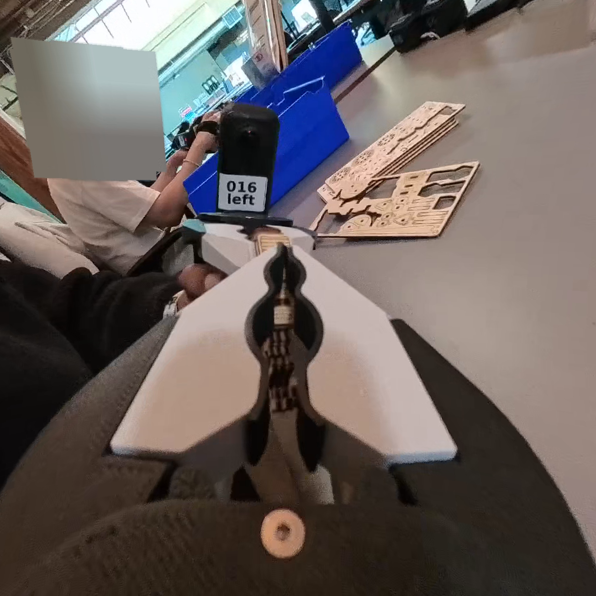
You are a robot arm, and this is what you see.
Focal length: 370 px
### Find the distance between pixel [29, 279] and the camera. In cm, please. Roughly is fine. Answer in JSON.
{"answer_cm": 39}

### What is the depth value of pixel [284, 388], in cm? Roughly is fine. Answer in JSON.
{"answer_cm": 14}

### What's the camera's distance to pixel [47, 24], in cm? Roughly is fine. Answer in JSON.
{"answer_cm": 456}

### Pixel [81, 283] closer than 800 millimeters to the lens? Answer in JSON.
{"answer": true}

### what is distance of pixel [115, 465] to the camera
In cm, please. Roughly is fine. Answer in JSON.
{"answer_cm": 6}

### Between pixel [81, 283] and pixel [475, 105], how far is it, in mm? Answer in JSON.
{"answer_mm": 499}

